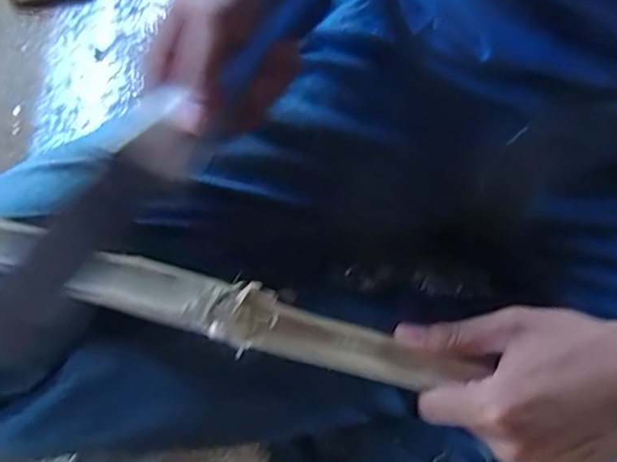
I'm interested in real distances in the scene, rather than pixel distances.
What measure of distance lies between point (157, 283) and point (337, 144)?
0.147m

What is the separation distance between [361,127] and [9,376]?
236 mm

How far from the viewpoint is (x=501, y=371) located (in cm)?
28.3

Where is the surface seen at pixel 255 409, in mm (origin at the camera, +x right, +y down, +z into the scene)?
(-29, 104, 354)

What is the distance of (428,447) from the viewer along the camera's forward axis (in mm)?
380

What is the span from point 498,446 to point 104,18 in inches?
20.26

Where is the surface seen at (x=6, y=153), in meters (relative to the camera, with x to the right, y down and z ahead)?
(-0.262, -0.068, 0.548)

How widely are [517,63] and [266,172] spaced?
0.162 metres

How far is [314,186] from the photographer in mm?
385

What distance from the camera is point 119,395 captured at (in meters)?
0.315

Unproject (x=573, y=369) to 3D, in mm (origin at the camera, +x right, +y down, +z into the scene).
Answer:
(125, 65, 274)

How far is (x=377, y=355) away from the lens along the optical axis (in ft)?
1.003

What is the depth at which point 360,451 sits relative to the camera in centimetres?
40.4

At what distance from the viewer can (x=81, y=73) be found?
1.872 feet

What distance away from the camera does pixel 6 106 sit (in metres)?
0.566

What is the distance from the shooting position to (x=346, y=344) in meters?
0.305
